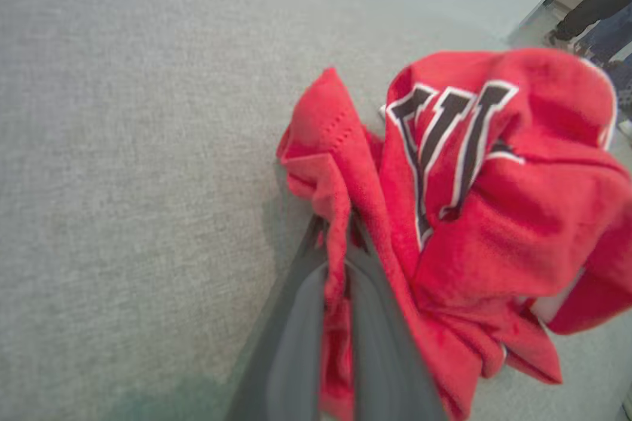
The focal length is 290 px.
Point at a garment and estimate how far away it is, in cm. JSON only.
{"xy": [491, 195], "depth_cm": 9.6}
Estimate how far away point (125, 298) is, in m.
0.10
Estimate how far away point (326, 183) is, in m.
0.09
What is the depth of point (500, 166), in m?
0.10
